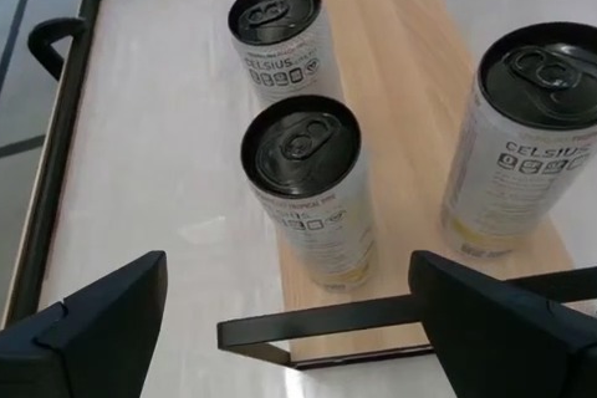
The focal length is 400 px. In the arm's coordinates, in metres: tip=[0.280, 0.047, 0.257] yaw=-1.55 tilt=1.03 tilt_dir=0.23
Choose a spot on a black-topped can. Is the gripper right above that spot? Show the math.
Black-topped can: at (559, 82)
Where the gripper would land: (334, 344)
Gap right in the picture: about 0.107 m
Gap up in the picture: about 0.083 m
Picture right, in the arm's axes = (cos(yaw), sin(yaw)) = (cos(-1.55), sin(-1.55)) = (0.021, -1.000)
Picture up, in the arm's axes = (-sin(yaw), cos(yaw)) = (1.000, 0.021)
Move = gap right * picture right + gap up * picture up = 0.107 * (0.021, -1.000) + 0.083 * (1.000, 0.021) = (0.085, -0.105) m
Target = tip + move = (0.280, 0.047) + (0.085, -0.105) = (0.365, -0.058) m
Distance to move = sqrt(0.085^2 + (-0.105)^2) = 0.135 m
Lined up (within 0.02 m)? 0.135 >= 0.02, so no
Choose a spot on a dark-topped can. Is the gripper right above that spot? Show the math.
Dark-topped can: at (279, 25)
Where the gripper would land: (334, 344)
Gap right in the picture: about -0.002 m
Gap up in the picture: about 0.155 m
Picture right, in the arm's axes = (cos(yaw), sin(yaw)) = (cos(-1.55), sin(-1.55)) = (0.021, -1.000)
Picture up, in the arm's axes = (-sin(yaw), cos(yaw)) = (1.000, 0.021)
Move = gap right * picture right + gap up * picture up = -0.002 * (0.021, -1.000) + 0.155 * (1.000, 0.021) = (0.155, 0.005) m
Target = tip + move = (0.280, 0.047) + (0.155, 0.005) = (0.435, 0.052) m
Distance to move = sqrt(0.155^2 + 0.005^2) = 0.155 m
Lined up (within 0.02 m)? 0.155 >= 0.02, so no
